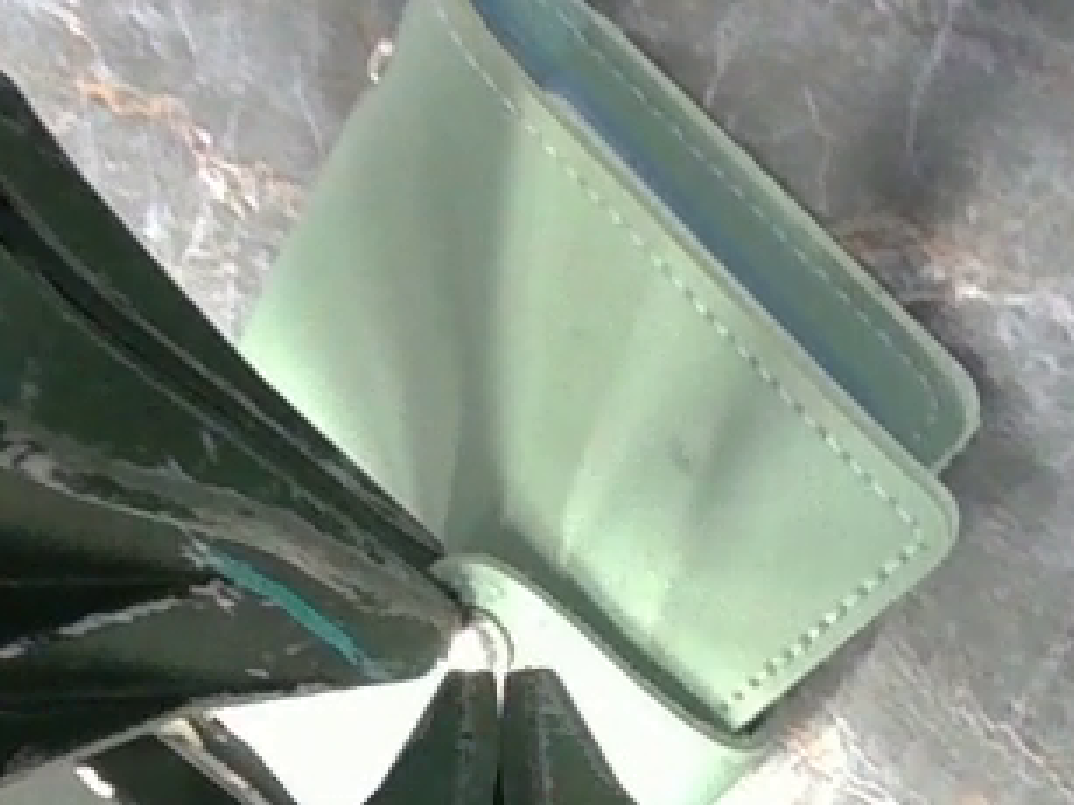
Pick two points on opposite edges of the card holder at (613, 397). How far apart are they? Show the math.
Physical size ≈ 7.6 cm
Edges: (345, 130), (853, 638)
Size in the image = sqrt((853 - 345)^2 + (638 - 130)^2) = 718 px
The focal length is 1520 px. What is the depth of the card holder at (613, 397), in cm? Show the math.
Depth = focal length * physical size / size in the image = 1520 * 7.6 / 718 = 16.1 cm
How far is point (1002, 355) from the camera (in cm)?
14.4
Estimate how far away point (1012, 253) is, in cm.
14.0
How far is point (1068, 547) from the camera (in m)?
0.146
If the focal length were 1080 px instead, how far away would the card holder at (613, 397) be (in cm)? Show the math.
Depth = focal length * physical size / size in the image = 1080 * 7.6 / 718 = 11.4 cm
